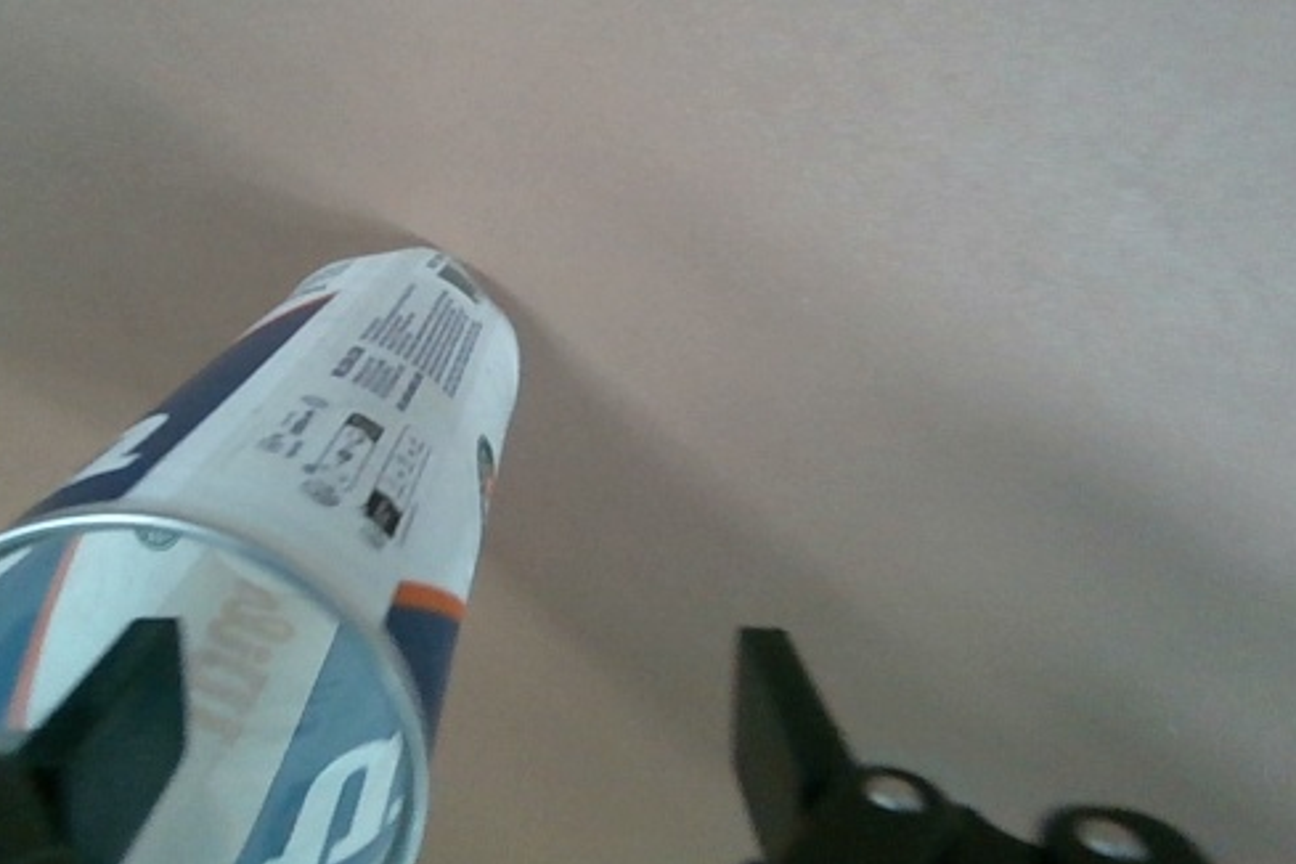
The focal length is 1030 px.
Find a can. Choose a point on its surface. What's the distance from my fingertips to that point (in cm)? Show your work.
Where the fingertips would meet: at (460, 694), depth ≈ 16.4 cm
Can: at (295, 507), depth ≈ 15.0 cm
Forward = object depth - fingertip depth = 15.0 - 16.4 = -1.4 cm
Right of the fingertips ≈ -2.3 cm
Down from the fingertips ≈ -3.3 cm
Distance = √(forward² + right² + down²) = √((-1.4)² + (-2.3)² + (-3.3)²) = 4.3 cm
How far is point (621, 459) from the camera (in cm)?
34.0
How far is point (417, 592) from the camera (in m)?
0.15
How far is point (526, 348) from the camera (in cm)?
33.3
